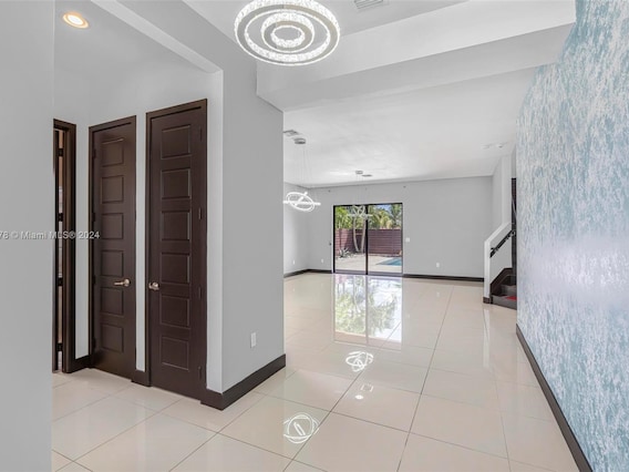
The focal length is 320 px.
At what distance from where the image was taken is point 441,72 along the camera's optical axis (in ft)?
8.35

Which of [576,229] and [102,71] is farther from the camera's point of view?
[102,71]

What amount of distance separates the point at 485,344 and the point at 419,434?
2.32 meters

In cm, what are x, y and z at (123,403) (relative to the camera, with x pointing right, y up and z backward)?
(-157, -138, -263)

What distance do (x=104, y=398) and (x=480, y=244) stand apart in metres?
9.00

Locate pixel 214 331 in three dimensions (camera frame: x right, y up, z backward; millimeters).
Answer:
(-810, -773, -2596)

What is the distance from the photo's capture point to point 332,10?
235 cm

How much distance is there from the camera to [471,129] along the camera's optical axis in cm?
500

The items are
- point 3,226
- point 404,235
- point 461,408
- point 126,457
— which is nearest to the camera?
point 3,226

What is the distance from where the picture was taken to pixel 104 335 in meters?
3.21

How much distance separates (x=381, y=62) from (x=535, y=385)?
3.11 meters

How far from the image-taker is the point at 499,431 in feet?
7.47

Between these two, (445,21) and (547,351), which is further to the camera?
(547,351)

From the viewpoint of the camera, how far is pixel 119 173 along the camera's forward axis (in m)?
3.11

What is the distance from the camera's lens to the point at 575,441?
79.0 inches

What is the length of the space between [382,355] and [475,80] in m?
3.17

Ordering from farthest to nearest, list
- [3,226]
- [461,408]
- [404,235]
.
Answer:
[404,235], [461,408], [3,226]

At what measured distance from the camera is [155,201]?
288 centimetres

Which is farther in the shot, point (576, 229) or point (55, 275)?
point (55, 275)

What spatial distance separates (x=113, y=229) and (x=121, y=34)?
1.71 meters

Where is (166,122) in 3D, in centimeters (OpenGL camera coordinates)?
(-130, 100, -282)

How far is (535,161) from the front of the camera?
3.23 m

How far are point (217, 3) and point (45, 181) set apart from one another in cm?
177
